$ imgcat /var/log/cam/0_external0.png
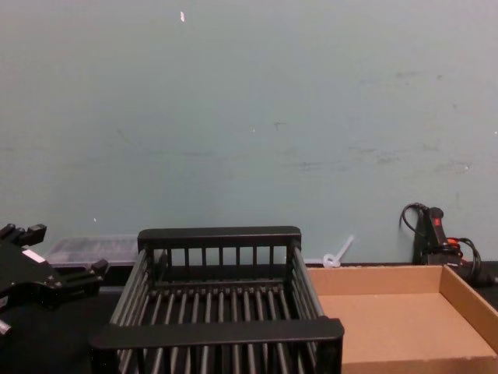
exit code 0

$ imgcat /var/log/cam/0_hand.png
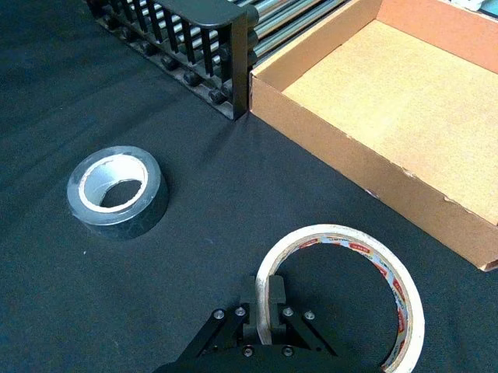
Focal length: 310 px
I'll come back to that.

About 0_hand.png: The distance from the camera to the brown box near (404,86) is 275mm.
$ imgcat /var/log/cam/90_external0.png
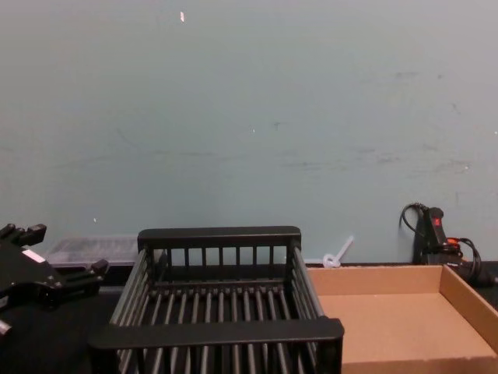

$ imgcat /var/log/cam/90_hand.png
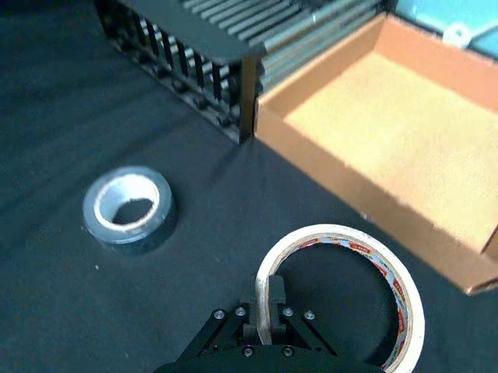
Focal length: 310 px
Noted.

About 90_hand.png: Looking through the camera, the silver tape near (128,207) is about 230mm away.
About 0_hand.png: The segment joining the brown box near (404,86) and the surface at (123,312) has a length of 287mm.
